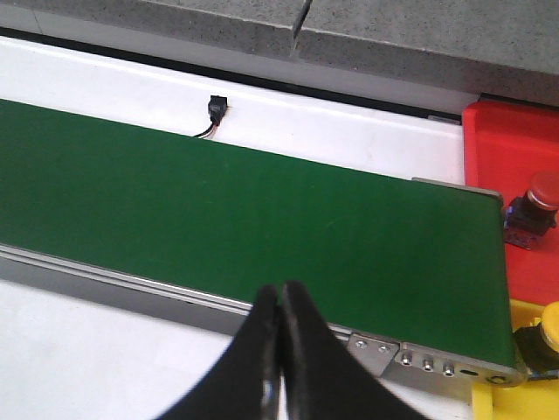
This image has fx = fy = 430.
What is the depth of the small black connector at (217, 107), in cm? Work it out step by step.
True span ≈ 3.8 cm
Edges: (217, 95), (217, 126)
Span in the image = 126 - 95 = 31 px
Distance from the camera = focal length * true span / span in the image = 430 * 3.8 / 31 = 52.7 cm
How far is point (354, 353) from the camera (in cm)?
30.7
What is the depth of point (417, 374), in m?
0.34
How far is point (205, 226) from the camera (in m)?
0.34
